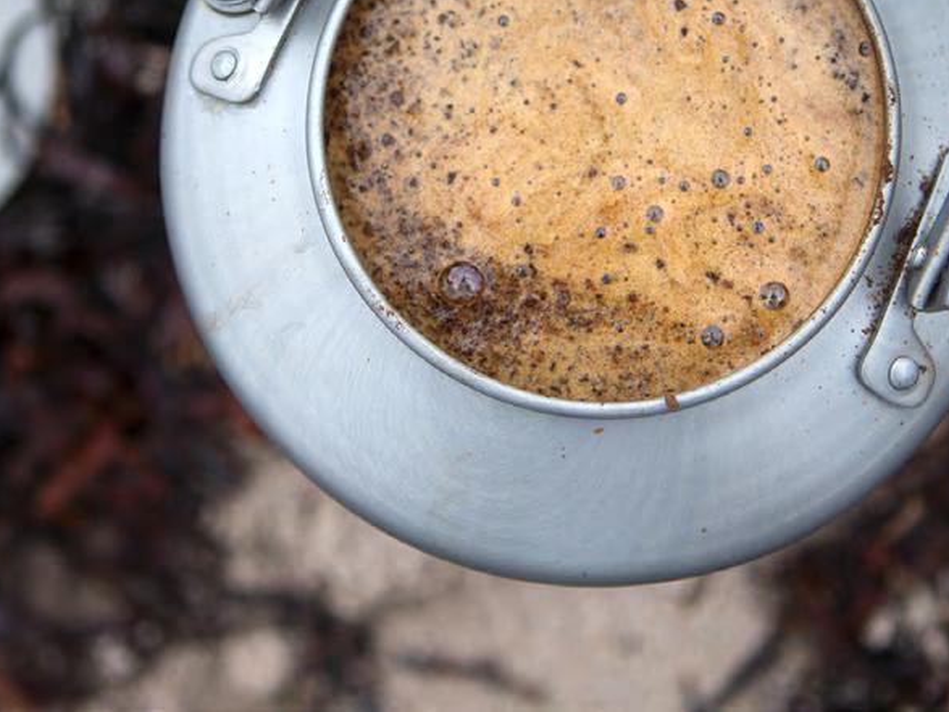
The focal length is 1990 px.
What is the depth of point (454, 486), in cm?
45.5
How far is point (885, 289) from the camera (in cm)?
45.0
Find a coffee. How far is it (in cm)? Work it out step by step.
Location: (606, 125)
Endpoints: (328, 96), (883, 155)
Apparent span = sqrt((883 - 328)^2 + (155 - 96)^2) = 558 px
Physical span: about 12.4 cm
Distance = focal length * physical span / apparent span = 1990 * 12.4 / 558 = 44.2 cm
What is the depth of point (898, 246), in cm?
44.9
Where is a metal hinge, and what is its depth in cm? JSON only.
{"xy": [923, 297], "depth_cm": 44.2}
